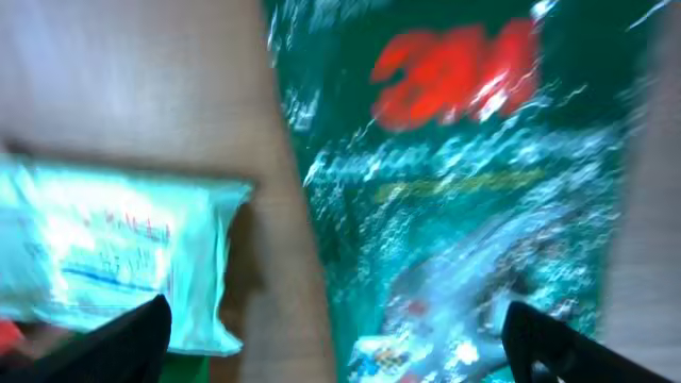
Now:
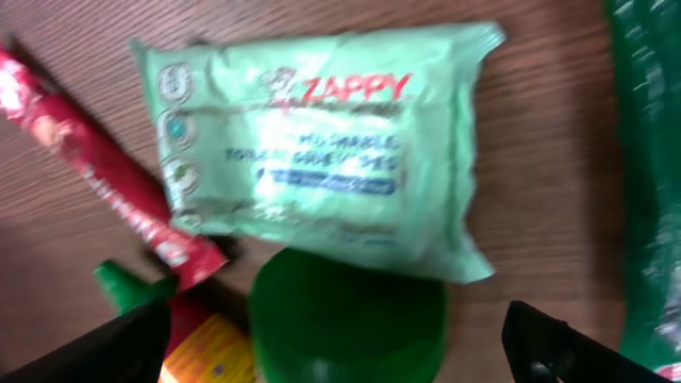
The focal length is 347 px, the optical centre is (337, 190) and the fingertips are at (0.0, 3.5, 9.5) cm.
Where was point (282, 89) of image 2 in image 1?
[81, 208]
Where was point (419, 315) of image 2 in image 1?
out of view
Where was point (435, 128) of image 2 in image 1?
[196, 251]
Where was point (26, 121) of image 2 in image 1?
out of view
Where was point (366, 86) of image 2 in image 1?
[147, 216]
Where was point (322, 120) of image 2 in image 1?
[111, 237]
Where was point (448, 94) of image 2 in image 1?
[208, 229]
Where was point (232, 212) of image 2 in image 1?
[26, 301]
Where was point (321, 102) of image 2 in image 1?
[112, 223]
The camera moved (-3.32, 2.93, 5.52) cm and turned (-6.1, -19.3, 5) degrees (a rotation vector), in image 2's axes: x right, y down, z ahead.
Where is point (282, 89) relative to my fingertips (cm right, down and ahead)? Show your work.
In image 1: (81, 208)
Lens distortion: small
Corrected for the turn = (81, 208) rotated by (6.1, 19.3, -5) degrees = (231, 185)
Disparity in y = 185 - 89 = 96 px
Pixels from centre = 185 - 190 = -5 px
Depth = (focal length * move down - pixels from centre * move ahead) / disparity = (347 * 2.93 - (-5) * 5.52) / 96 = (1016.71 - (-27.6)) / 96 = 1044.31 / 96 = 10.9 cm
Right of the camera = (x - centre x) * depth / focal length = (282 - 337) * 10.9 / 347 = -1.7 cm
Down from the camera = (y - centre y) * depth / focal length = (89 - 190) * 10.9 / 347 = -3.2 cm
Offset = (right, down, depth) - fingertips = (-1.7, -3.2, 10.9) - (0.0, 3.5, 9.5) = (-1.7, -6.7, 1.4) cm
Would closing now pinch that exact spot? no
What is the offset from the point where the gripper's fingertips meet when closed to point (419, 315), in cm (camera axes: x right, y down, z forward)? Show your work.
In image 1: out of view, so can't triangulate
Estimated depth: about 10.6 cm
Right of the camera = (x - centre x) * depth / focal length = (419 - 337) * 10.6 / 347 = 2.5 cm
Down from the camera = (y - centre y) * depth / focal length = (315 - 190) * 10.6 / 347 = 3.8 cm
Offset = (right, down, depth) - fingertips = (2.5, 3.8, 10.6) - (0.0, 3.5, 9.5) = (2.5, 0.3, 1.1) cm
Would closing now pinch that exact spot? maybe
